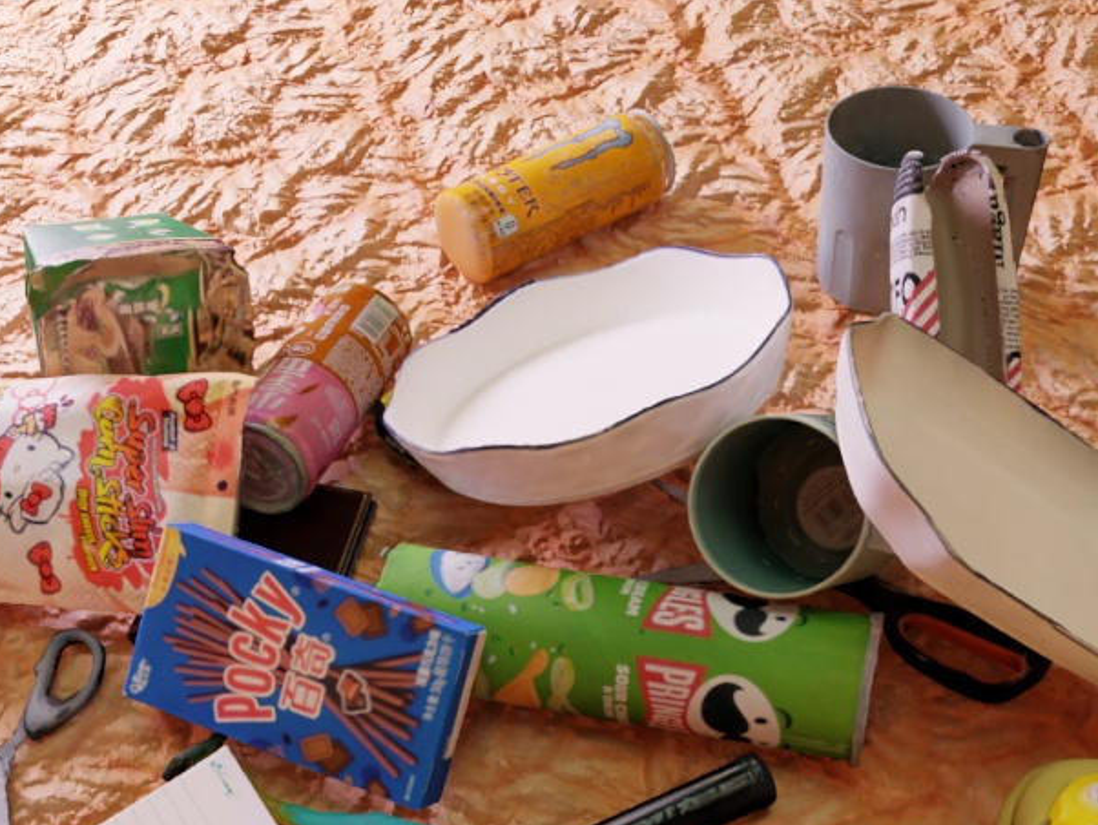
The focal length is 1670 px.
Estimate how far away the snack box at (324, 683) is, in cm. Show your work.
Edges: (142, 608), (461, 727)
True span across the line of sight ≈ 15.4 cm
Span in the image = sqrt((461 - 142)^2 + (727 - 608)^2) = 340 px
Depth = focal length * true span / span in the image = 1670 * 15.4 / 340 = 75.6 cm
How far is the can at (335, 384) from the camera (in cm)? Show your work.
Edges: (382, 294), (241, 505)
True span across the line of sight ≈ 13.5 cm
Span in the image = sqrt((382 - 241)^2 + (505 - 294)^2) = 254 px
Depth = focal length * true span / span in the image = 1670 * 13.5 / 254 = 88.8 cm
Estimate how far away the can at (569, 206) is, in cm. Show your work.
Edges: (441, 248), (668, 141)
True span across the line of sight ≈ 15.2 cm
Span in the image = sqrt((668 - 441)^2 + (248 - 141)^2) = 251 px
Depth = focal length * true span / span in the image = 1670 * 15.2 / 251 = 101.1 cm
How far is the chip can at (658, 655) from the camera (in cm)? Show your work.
Edges: (377, 587), (875, 668)
True span across the line of sight ≈ 23.4 cm
Span in the image = sqrt((875 - 377)^2 + (668 - 587)^2) = 505 px
Depth = focal length * true span / span in the image = 1670 * 23.4 / 505 = 77.4 cm
